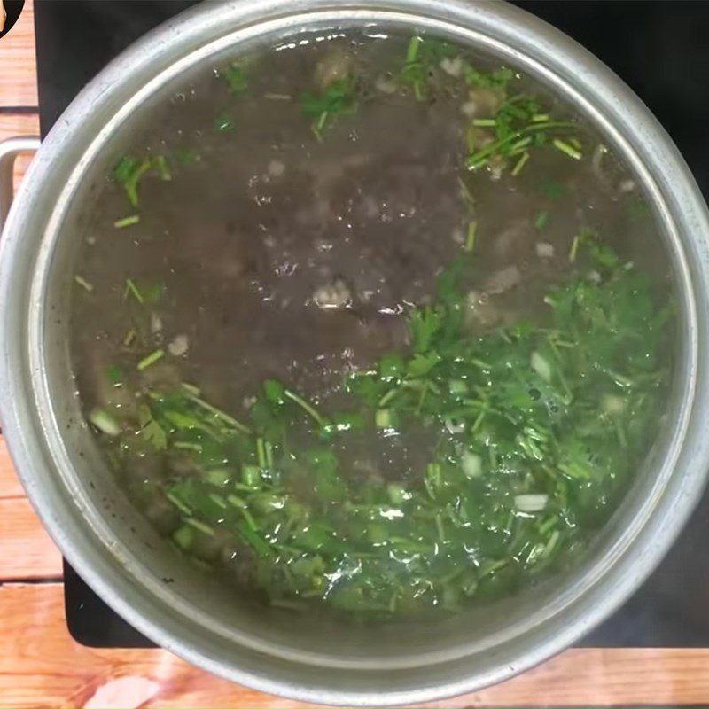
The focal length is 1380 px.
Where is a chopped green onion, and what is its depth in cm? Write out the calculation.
Pixel: (215, 410)
Edge pixels: (183, 387), (250, 432)
Size in pixels = √((250 - 183)² + (432 - 387)²) = 81 px
Physical size ≈ 2.9 cm
Distance from the camera = focal length × physical size / size in pixels = 1380 × 2.9 / 81 = 49.4 cm
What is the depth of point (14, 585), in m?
0.544
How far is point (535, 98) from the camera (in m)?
0.476
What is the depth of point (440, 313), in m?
0.485
